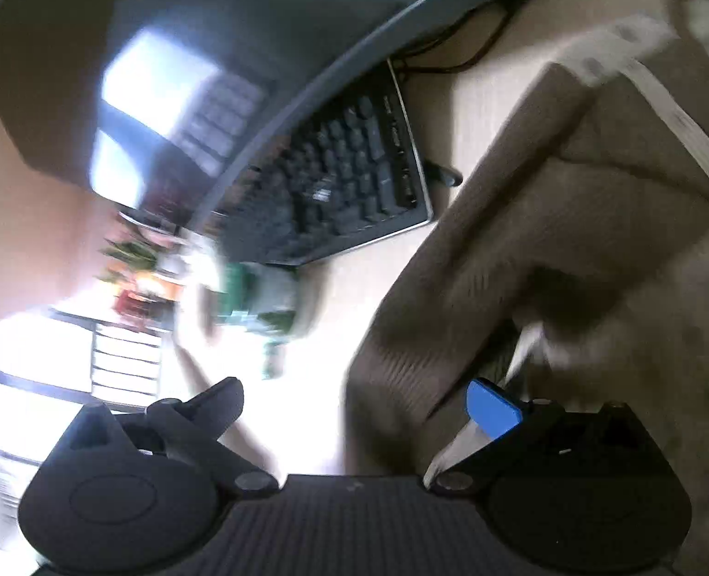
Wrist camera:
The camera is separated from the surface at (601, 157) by 12.9 cm.
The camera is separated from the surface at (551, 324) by 14.6 cm.
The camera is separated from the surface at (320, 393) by 29.5 cm.
